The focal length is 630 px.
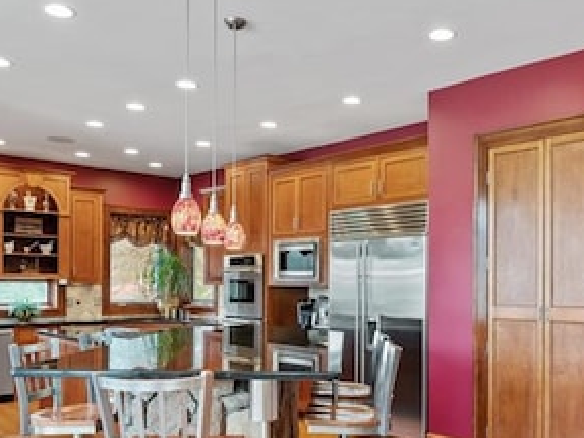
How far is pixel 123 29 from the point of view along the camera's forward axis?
12.2ft

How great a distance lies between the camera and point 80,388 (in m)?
4.89

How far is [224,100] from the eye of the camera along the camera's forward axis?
5.04 m

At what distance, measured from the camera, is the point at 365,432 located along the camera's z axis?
103 inches

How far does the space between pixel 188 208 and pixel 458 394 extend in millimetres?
2432

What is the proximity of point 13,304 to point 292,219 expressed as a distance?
3.60 metres

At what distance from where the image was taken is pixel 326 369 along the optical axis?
2466 millimetres

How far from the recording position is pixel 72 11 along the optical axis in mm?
3533

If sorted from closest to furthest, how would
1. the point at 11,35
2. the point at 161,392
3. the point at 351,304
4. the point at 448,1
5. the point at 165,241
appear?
the point at 161,392 → the point at 448,1 → the point at 11,35 → the point at 351,304 → the point at 165,241

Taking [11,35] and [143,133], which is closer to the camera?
[11,35]

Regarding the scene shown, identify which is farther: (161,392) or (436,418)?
(436,418)

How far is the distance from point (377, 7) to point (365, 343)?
9.05 ft

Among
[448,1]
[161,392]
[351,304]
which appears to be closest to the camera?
[161,392]

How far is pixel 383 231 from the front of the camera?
17.0 feet

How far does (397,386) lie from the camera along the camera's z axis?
188 inches

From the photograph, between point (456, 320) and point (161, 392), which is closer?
point (161, 392)

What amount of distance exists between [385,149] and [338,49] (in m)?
1.58

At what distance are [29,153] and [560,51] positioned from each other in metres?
5.89

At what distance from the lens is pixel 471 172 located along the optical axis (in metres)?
4.38

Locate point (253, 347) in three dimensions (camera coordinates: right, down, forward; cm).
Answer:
(-19, 67, 322)

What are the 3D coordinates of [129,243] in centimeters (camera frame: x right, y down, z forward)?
(-210, 36, 850)

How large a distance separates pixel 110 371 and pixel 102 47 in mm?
2471

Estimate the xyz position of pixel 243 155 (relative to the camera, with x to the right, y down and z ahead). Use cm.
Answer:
(-51, -67, 722)
